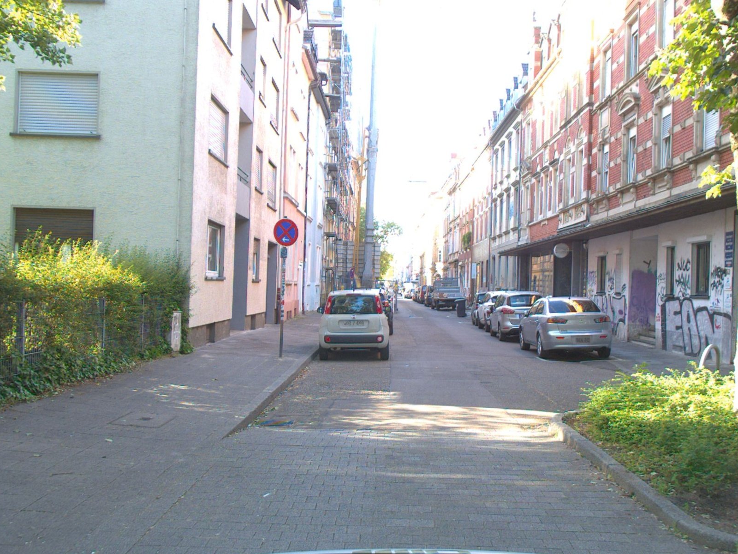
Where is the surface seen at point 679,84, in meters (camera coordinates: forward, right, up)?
(8.53, 3.57, 2.11)

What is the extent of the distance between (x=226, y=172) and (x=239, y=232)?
13.2 feet

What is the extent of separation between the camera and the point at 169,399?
31.2 ft

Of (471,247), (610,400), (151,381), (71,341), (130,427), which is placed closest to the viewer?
(130,427)

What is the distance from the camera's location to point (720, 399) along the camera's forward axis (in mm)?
7517

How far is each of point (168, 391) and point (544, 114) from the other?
103 feet

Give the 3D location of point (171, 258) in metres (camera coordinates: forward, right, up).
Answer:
(15.54, -4.11, 0.37)

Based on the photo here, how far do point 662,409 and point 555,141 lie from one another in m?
29.3

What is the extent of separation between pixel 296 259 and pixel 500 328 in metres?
12.6

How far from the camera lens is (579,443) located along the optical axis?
7281mm

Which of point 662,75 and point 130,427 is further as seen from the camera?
point 662,75

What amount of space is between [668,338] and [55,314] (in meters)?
16.5

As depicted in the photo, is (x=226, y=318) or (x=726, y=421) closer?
(x=726, y=421)

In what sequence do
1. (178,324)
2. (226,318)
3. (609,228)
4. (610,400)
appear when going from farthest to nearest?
(609,228) → (226,318) → (178,324) → (610,400)

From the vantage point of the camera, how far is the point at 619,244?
2516 centimetres

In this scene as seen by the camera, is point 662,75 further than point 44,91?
No

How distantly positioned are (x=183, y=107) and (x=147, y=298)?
14.6 feet

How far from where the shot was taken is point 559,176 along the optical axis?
34.0 metres

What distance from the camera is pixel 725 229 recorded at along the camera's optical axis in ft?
56.7

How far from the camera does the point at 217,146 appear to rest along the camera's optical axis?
18.2 meters

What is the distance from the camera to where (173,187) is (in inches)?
619

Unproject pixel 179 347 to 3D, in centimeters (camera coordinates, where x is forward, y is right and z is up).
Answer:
(1498, -381, -135)

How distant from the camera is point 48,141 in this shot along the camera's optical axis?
15.8 m
